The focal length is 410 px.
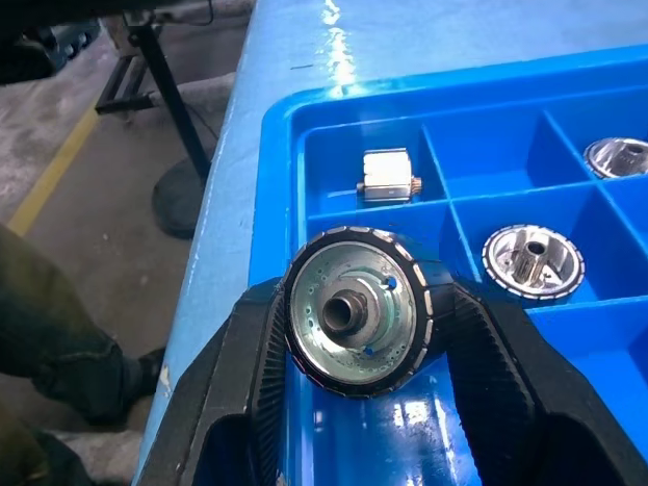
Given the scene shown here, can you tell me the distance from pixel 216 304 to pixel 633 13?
38.2 cm

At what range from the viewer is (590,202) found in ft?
0.530

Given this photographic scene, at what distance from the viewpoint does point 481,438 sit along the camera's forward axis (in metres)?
0.075

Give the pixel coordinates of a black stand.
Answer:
[161,86]

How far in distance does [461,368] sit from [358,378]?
0.021m

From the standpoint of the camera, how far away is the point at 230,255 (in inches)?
8.23

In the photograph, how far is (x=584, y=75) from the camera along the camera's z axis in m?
0.176

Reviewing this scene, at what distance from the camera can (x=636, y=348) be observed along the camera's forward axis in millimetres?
144

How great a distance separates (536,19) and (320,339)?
1.184 ft

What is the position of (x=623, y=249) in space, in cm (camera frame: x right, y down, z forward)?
(10.7, 0.2, 14.7)

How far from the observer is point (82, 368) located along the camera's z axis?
2.242 feet

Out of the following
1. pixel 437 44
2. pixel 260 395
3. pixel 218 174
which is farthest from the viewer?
pixel 437 44

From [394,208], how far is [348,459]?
3.57 inches

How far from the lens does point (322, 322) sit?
9.0 cm

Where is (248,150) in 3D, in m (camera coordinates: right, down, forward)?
(-0.049, -0.059, 0.261)

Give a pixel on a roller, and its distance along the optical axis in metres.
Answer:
(357, 310), 0.085 metres

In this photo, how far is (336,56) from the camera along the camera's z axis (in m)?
0.327

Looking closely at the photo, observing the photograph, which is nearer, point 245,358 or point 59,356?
point 245,358

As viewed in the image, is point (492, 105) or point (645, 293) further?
point (492, 105)
